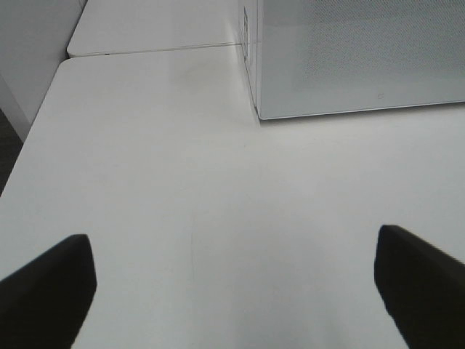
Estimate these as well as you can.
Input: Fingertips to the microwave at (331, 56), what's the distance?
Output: About 0.387m
